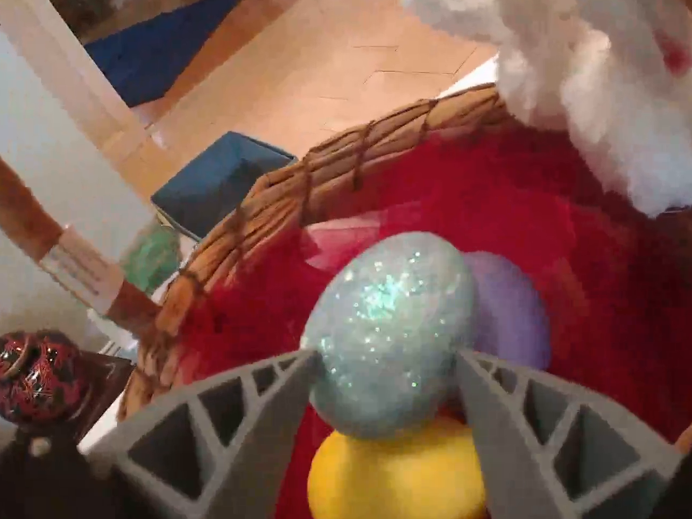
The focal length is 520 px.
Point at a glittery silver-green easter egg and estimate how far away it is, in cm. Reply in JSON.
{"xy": [388, 326], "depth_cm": 12.1}
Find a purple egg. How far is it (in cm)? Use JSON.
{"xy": [508, 318], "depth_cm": 14.2}
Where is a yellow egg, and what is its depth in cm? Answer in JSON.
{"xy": [403, 496], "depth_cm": 12.6}
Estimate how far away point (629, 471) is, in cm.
7.3
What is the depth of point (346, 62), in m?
2.458
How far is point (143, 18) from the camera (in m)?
4.539
